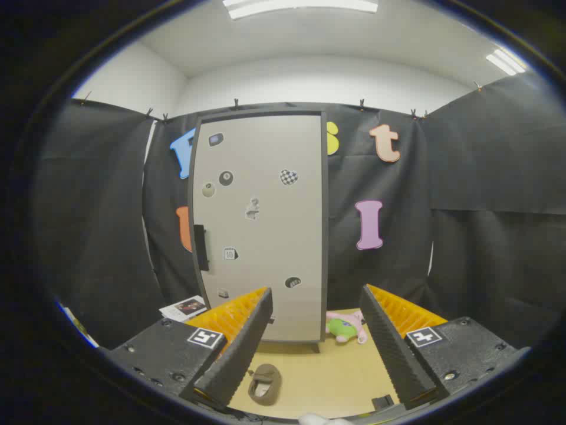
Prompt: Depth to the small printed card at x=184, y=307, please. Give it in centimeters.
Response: The depth is 73.5 centimeters.

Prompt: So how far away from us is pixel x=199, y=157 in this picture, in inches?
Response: 19.8 inches, roughly.

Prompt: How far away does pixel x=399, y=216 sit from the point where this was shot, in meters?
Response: Its depth is about 0.946 meters.

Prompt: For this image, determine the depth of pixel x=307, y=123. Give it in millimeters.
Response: Roughly 463 millimeters from the viewpoint.

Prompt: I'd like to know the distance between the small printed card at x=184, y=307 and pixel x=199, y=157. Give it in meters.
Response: My estimate is 0.765 meters.

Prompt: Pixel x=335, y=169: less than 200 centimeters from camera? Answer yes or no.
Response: yes

